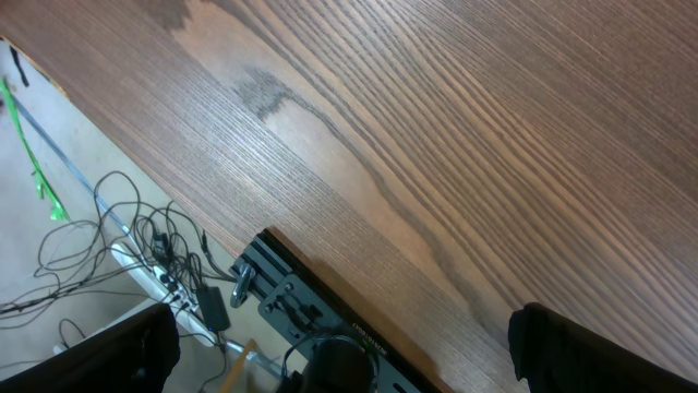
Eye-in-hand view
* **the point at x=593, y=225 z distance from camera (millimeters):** 272
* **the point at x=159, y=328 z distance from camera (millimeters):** 87
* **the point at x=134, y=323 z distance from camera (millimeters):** 79
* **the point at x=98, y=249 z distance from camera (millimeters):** 1703
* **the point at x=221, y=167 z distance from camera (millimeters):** 358
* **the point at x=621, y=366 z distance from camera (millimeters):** 62
